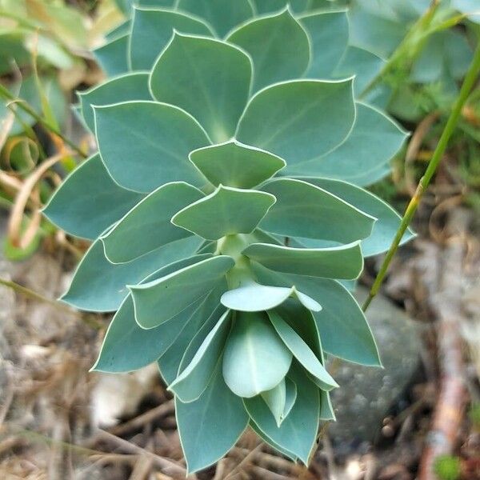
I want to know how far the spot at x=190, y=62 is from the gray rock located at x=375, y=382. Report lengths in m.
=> 0.146 m
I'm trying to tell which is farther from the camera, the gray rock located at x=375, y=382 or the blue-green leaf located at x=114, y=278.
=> the gray rock
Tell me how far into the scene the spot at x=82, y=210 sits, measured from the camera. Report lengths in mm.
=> 285 mm
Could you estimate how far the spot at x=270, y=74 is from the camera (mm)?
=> 299 mm
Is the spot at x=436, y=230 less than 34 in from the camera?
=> yes
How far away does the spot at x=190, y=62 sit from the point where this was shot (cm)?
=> 27.3 cm
